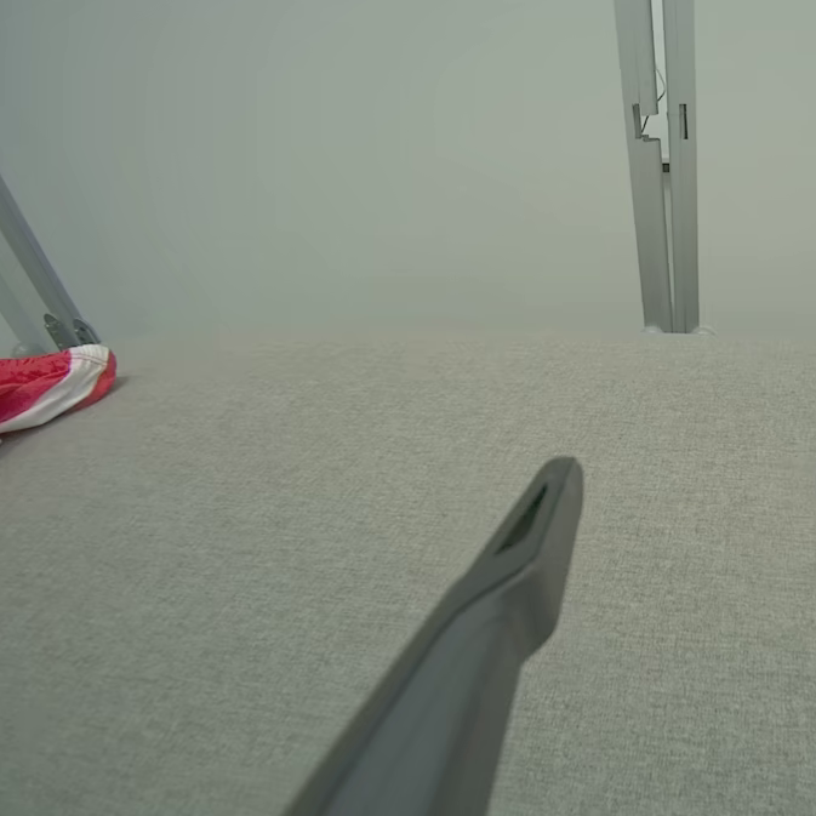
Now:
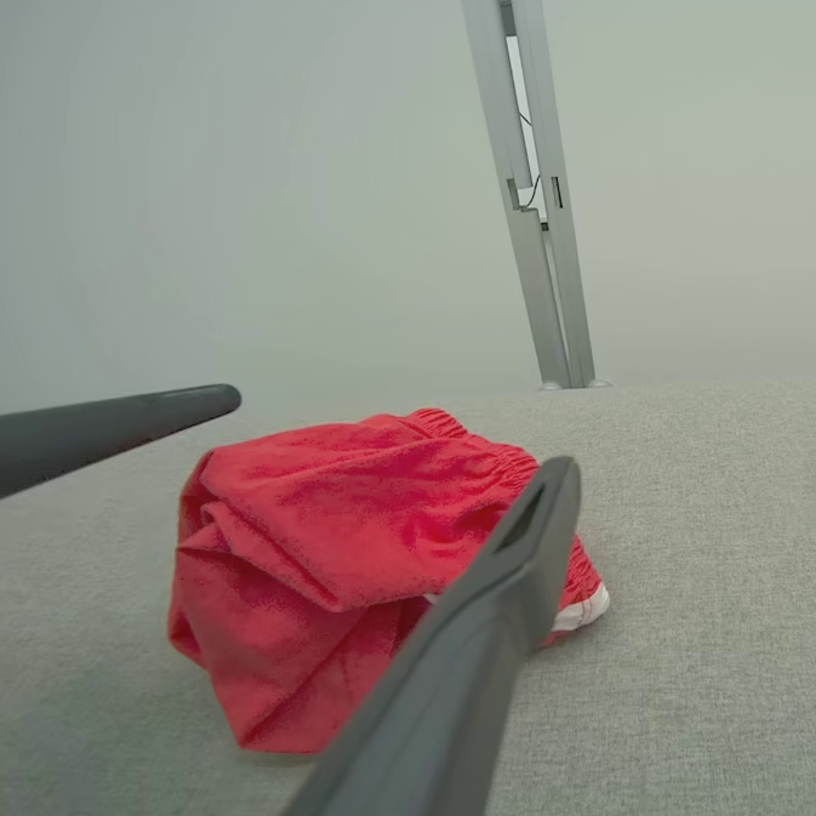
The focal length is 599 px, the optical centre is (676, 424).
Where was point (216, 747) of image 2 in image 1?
[333, 672]
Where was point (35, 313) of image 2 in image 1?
[162, 215]
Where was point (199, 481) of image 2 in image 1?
moved
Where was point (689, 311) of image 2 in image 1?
[807, 261]
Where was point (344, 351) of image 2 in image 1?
[450, 275]
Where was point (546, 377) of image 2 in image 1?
[648, 320]
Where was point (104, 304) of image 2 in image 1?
[226, 211]
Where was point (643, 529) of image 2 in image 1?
[780, 493]
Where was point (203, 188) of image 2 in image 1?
[325, 98]
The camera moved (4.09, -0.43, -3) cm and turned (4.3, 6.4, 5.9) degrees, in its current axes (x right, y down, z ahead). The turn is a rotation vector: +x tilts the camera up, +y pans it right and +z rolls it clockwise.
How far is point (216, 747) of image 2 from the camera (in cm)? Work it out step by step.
Same point in image 1: (333, 672)
Lens distortion: too large to triangulate
Depth by eye ~ 23.3 cm
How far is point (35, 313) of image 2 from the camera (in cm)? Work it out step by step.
Same point in image 1: (162, 215)
Lens distortion: too large to triangulate
Depth by eye ~ 79.0 cm
